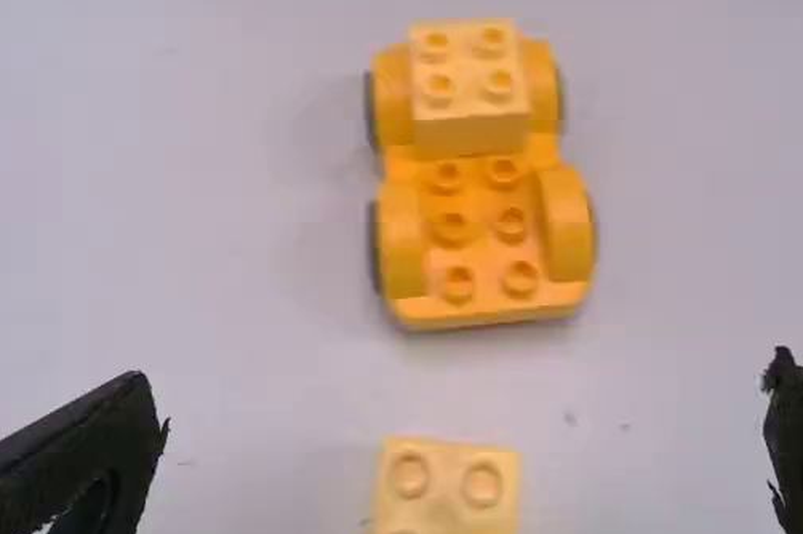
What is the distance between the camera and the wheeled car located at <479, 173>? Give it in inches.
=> The depth is 7.0 inches.
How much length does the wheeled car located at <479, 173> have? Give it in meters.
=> 0.088 meters or so.
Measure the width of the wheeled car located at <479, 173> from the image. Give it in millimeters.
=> Close to 55 millimeters.
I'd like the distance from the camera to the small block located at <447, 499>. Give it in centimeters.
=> Roughly 13.2 centimeters from the viewpoint.
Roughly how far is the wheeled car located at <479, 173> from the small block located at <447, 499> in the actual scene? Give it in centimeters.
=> That's roughly 8.4 centimeters.
